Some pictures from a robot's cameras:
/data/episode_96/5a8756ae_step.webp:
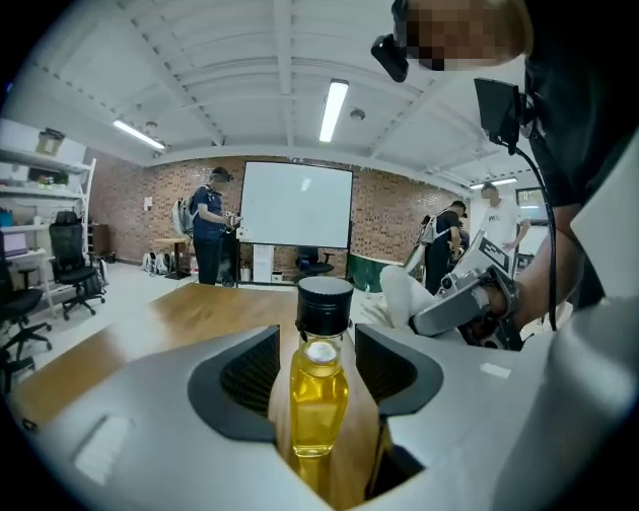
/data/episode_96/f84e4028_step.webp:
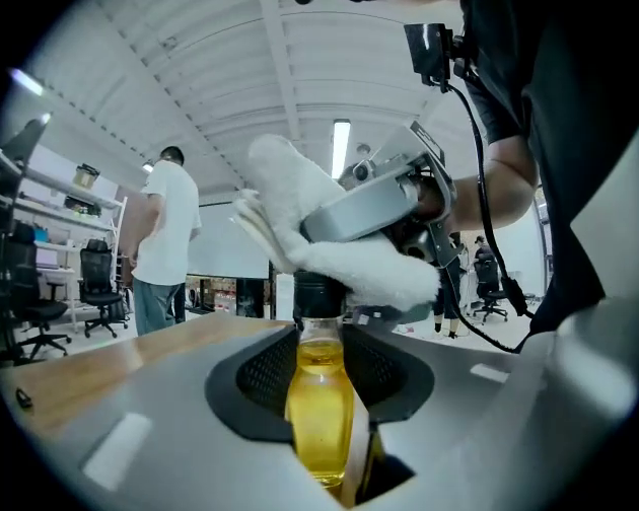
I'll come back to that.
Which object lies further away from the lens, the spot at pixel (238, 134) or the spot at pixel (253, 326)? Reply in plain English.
It's the spot at pixel (238, 134).
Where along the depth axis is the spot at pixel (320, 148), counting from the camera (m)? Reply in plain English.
Roughly 2.29 metres from the viewpoint.
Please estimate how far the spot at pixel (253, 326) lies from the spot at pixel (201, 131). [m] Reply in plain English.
They're about 2.84 metres apart.
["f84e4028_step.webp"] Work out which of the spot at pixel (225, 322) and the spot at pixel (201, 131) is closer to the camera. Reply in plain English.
The spot at pixel (225, 322) is nearer.
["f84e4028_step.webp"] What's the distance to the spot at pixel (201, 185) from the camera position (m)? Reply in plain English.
Around 3.02 metres.
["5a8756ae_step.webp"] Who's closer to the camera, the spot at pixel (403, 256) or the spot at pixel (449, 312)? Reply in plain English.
The spot at pixel (449, 312) is closest.
